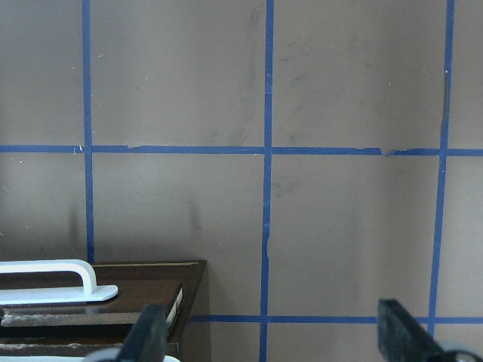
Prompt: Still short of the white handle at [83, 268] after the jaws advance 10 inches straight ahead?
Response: No.

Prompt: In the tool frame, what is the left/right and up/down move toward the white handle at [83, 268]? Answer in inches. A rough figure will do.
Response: 7 inches to the left, then 2 inches down.

